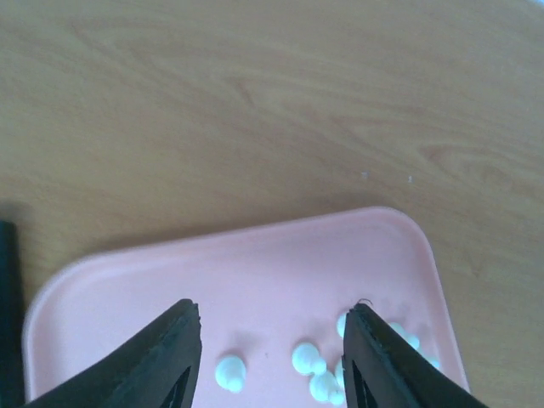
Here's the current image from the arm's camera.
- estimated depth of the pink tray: 0.19 m
